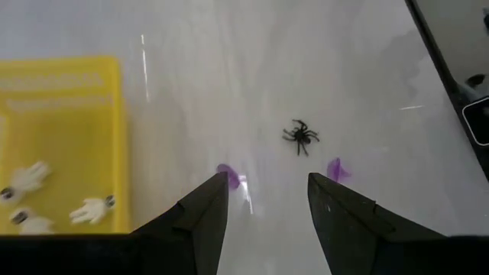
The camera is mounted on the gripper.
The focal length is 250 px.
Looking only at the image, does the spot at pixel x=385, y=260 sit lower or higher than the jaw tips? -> lower
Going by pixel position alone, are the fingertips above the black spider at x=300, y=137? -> no
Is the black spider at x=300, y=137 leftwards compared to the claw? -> no
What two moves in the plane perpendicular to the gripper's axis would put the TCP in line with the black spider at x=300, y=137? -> 3.9 cm right, then 2.0 cm down
